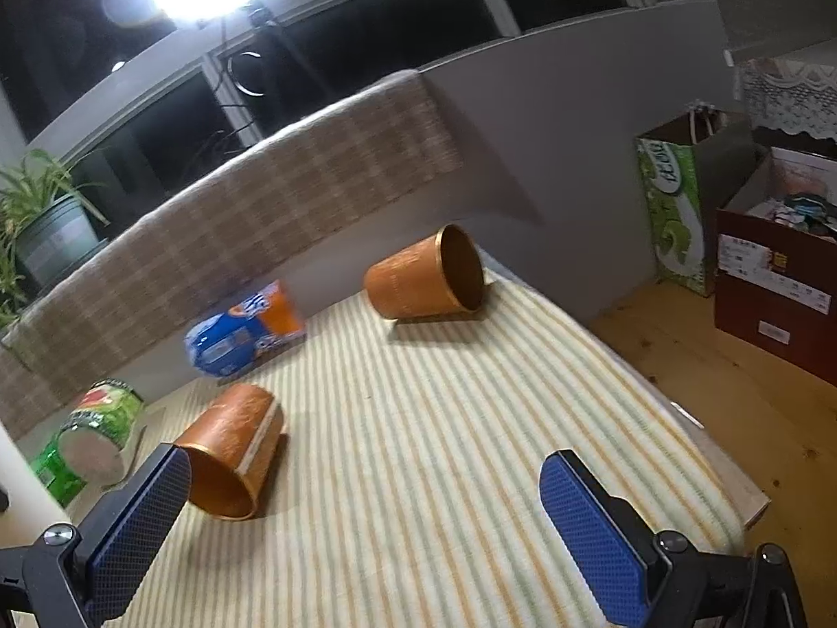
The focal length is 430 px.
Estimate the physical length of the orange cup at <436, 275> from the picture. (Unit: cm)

9.9 centimeters

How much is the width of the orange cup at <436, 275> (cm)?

5.9 centimeters

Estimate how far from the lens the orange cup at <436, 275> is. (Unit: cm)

30.7 centimeters

